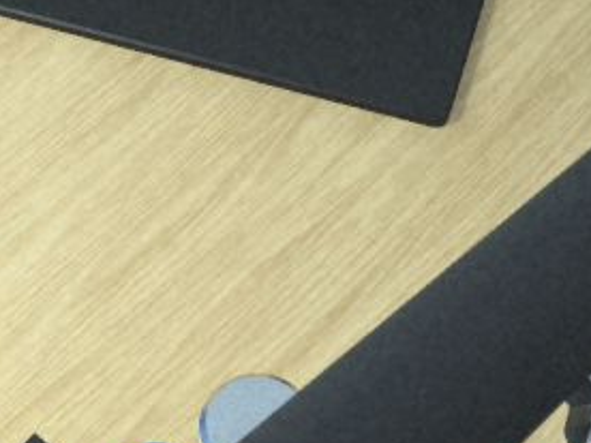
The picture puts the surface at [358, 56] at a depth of 1.21 meters.
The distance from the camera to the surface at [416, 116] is 1.18 meters.
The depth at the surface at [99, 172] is 1.16 meters.
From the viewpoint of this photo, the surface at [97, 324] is 1.10 meters away.
